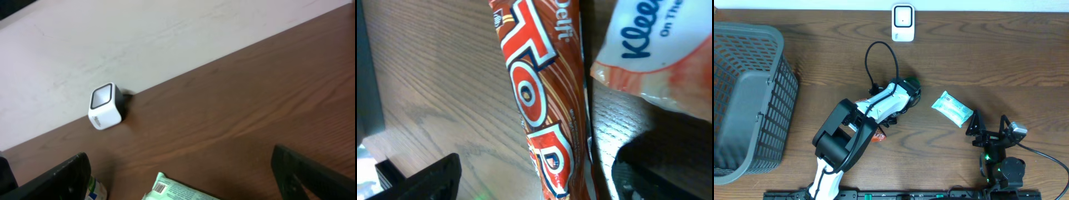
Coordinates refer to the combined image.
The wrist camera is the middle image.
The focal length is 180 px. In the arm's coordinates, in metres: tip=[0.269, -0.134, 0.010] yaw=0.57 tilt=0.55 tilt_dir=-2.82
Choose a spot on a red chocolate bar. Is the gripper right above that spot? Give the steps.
Red chocolate bar: at (540, 100)
Spot straight below the gripper: (554, 142)
Error right in the image ≈ 0.007 m, after correcting for the viewing angle (in raw pixels, the point is left of the landing spot)
Error up in the image ≈ 0.039 m
Image right, in the arm's axes = (cos(yaw), sin(yaw)) = (cos(0.57), sin(0.57)) = (0.842, 0.540)
Image up, in the arm's axes = (-sin(yaw), cos(yaw)) = (-0.540, 0.842)
Move = error right × image right + error up × image up = 0.007 × (0.842, 0.540) + 0.039 × (-0.540, 0.842) = (-0.015, 0.037) m
New position = tip + move = (0.269, -0.134) + (-0.015, 0.037) = (0.254, -0.097) m
Distance to move = √((-0.015)² + 0.037²) = 0.040 m
Lined up (within 0.02 m)? 0.040 ≥ 0.02, so no
